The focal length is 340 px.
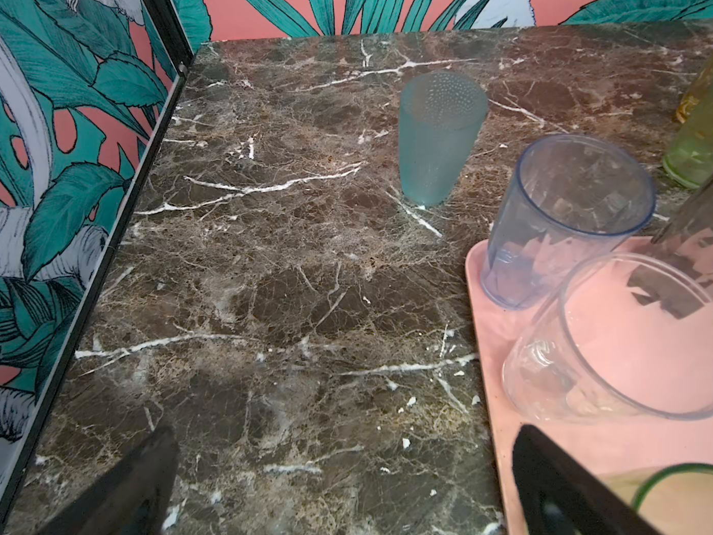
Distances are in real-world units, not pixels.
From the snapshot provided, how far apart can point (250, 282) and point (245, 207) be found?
0.10 meters

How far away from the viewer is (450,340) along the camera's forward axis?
1.091 feet

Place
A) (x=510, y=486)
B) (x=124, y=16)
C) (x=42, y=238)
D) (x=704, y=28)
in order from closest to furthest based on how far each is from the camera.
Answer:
(x=510, y=486) → (x=42, y=238) → (x=124, y=16) → (x=704, y=28)

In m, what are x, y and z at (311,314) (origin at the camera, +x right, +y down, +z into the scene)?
(-0.046, 0.043, 0.347)

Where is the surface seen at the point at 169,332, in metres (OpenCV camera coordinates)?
(-0.188, 0.060, 0.342)

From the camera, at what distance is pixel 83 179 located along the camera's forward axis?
1.326 ft

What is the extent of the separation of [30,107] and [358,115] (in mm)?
370

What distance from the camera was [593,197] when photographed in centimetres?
26.2

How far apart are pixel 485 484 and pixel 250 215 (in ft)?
1.10

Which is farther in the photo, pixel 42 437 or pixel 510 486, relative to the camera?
pixel 42 437

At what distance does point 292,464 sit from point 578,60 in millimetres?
623

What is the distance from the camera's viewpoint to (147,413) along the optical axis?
0.31m

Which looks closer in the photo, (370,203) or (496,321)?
(496,321)

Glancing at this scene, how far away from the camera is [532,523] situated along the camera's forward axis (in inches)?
3.62

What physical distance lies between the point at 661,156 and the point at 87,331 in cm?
67.3

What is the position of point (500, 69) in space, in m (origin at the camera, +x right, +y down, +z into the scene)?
(0.213, -0.276, 0.510)

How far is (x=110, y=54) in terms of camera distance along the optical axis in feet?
1.45

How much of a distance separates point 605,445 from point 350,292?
0.781 feet

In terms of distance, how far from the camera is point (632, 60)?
20.09 inches

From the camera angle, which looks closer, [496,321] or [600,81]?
[496,321]

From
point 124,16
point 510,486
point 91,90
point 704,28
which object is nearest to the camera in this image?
point 510,486

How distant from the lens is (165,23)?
0.54 m

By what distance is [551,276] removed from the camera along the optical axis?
26.7cm
